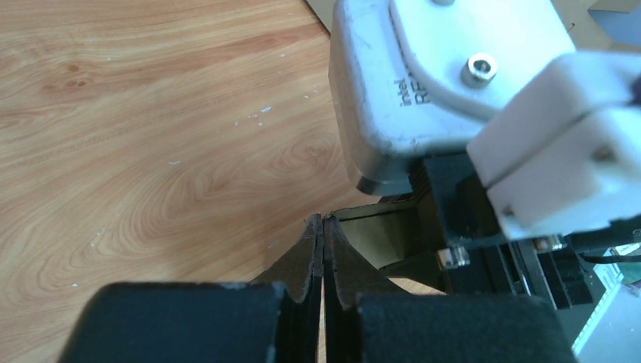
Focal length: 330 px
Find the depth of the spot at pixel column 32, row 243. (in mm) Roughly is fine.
177 mm
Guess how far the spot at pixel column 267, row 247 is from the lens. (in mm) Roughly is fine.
229 mm
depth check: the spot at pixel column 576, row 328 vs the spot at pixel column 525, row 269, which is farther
the spot at pixel column 576, row 328
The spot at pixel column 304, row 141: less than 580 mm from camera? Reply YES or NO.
YES
